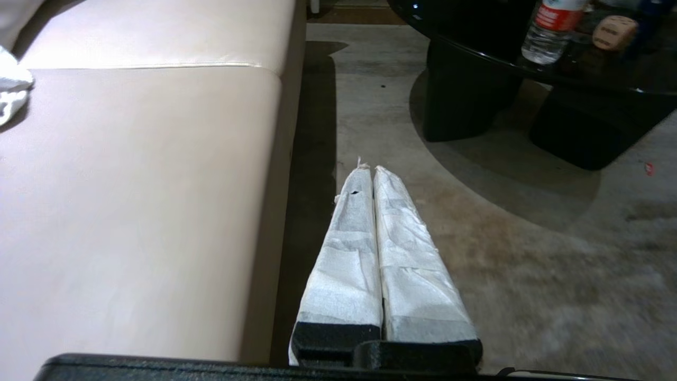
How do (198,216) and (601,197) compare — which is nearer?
(198,216)

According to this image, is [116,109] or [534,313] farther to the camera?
[534,313]

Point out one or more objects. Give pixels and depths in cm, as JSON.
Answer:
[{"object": "beige die", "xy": [614, 33], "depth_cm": 64.2}]

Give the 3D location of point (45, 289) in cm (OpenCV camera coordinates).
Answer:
(-26.6, 8.4, 30.8)

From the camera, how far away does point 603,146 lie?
98.9cm

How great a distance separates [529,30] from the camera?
0.611 meters

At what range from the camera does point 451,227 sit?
35.86 inches

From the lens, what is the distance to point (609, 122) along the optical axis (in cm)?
94.4

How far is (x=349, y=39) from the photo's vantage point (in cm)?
162.6

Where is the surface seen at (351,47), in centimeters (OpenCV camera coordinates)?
(6.2, -68.8, 157.0)

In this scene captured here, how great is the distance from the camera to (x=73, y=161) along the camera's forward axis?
423 millimetres

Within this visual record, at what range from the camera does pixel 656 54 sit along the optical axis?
661mm

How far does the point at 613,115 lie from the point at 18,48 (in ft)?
4.546

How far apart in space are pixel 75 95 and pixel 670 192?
4.887 ft

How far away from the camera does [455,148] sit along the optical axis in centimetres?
112.2

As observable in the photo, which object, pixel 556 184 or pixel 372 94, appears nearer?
pixel 556 184

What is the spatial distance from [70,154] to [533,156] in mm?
1186

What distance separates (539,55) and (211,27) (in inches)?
25.16
